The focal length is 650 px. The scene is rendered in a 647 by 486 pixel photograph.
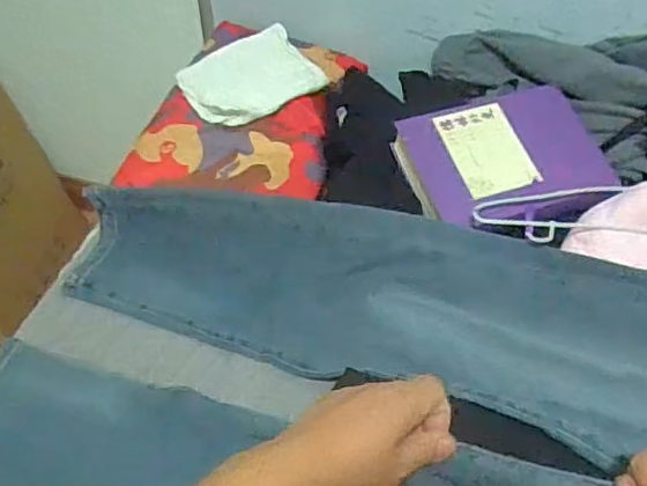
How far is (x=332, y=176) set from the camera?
27.05 inches

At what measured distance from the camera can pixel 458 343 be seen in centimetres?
57.1

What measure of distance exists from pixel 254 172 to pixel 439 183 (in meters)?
0.194

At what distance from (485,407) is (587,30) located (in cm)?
47.8

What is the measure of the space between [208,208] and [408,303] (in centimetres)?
23.5

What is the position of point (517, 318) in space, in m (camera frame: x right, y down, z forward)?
(0.169, 0.066, 0.570)

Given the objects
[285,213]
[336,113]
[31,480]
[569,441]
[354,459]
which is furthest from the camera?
[336,113]

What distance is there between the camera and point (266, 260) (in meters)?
0.657

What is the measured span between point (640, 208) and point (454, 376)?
0.731 ft

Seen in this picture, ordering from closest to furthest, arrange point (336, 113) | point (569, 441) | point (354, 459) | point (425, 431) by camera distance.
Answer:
point (354, 459), point (425, 431), point (569, 441), point (336, 113)

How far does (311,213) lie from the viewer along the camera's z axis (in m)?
0.662

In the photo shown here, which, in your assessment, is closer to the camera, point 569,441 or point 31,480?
point 569,441

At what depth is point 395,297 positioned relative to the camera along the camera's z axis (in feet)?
1.950

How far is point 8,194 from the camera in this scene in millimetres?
1084

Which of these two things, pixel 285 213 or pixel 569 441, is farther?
pixel 285 213

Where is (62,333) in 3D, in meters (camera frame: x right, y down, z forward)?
(-0.255, 0.089, 0.639)

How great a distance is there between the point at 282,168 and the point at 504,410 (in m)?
0.338

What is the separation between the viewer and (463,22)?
31.08 inches

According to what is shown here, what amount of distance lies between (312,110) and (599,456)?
0.468 m

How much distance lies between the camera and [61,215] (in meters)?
1.214

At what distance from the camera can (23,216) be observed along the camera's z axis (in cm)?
111.1

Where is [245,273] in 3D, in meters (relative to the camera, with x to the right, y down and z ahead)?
(-0.078, 0.031, 0.657)

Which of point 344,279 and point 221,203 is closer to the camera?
point 344,279
